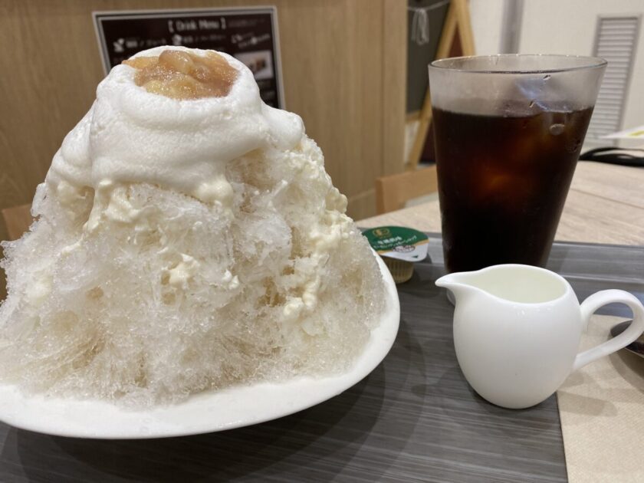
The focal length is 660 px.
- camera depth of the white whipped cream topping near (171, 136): 25.4 cm
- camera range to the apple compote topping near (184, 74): 26.8 cm
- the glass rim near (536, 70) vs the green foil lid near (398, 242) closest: The glass rim
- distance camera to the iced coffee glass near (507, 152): 32.7 cm
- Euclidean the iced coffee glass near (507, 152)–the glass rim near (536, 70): 4.1 cm
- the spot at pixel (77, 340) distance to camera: 27.0 cm
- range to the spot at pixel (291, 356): 27.5 cm
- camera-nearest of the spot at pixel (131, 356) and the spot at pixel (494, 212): The spot at pixel (131, 356)
